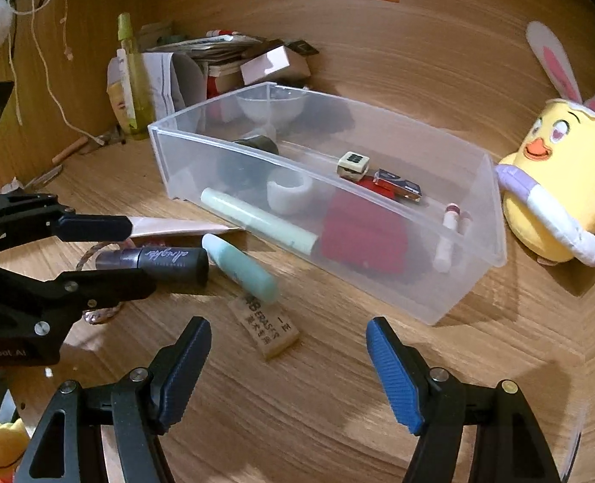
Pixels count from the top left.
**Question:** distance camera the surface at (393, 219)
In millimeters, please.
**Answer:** Around 119 millimeters.

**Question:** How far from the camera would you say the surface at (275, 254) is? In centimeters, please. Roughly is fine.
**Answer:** Around 19 centimeters.

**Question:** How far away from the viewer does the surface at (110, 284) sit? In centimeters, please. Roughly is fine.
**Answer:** Around 10 centimeters.

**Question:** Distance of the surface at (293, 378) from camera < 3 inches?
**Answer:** No.

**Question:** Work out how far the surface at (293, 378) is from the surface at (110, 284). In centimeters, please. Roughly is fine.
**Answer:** Around 11 centimeters.

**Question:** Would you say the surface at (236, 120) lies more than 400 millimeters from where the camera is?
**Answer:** No.

